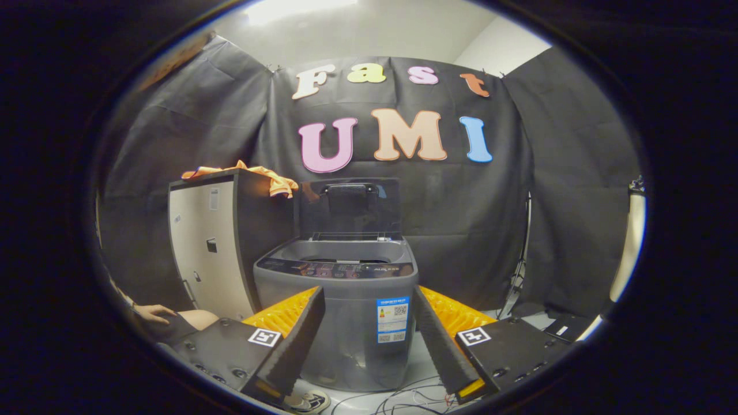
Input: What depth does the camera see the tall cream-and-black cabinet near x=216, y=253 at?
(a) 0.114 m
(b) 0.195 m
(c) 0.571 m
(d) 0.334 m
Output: d
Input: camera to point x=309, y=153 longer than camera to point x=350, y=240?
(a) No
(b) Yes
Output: b
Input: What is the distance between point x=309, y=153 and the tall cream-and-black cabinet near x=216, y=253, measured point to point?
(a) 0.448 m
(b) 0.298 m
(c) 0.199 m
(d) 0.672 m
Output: d
